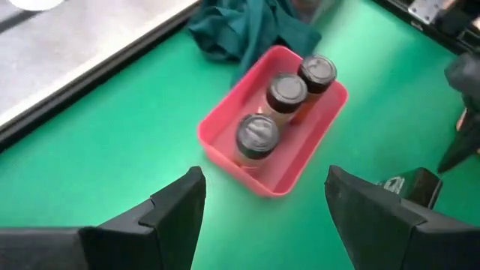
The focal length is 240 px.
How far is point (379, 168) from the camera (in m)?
0.367
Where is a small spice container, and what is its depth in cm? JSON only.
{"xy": [286, 96], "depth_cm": 26.3}
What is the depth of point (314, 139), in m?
0.332
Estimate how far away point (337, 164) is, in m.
0.360
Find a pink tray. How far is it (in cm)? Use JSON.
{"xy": [272, 182], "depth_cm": 33.3}
